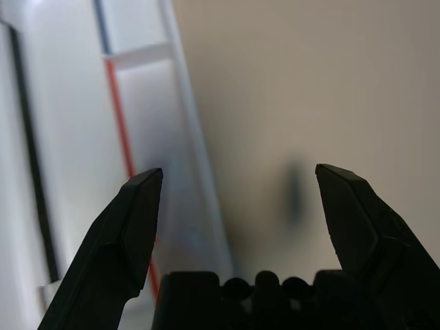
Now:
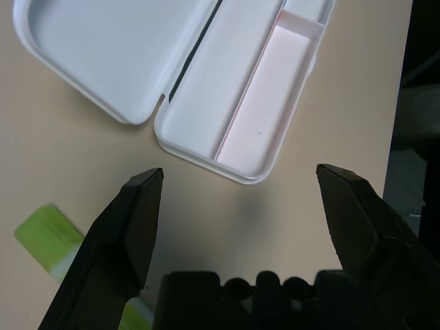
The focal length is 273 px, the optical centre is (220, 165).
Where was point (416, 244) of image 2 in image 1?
on the gripper
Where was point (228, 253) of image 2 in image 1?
out of view
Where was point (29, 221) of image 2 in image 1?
out of view
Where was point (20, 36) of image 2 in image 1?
out of view
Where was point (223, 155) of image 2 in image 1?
hidden
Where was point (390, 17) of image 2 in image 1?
out of view
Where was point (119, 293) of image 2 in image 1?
on the gripper
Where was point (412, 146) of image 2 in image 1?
out of view
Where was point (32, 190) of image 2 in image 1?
out of view
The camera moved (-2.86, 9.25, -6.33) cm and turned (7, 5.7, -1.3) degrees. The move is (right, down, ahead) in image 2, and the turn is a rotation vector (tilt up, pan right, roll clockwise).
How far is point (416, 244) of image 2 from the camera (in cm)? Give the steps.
Match in image 1: it moves with the camera, so can't triangulate
Depth ≈ 7.2 cm
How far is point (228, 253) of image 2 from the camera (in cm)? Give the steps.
Match in image 1: out of view, so can't triangulate
Depth ≈ 17.8 cm
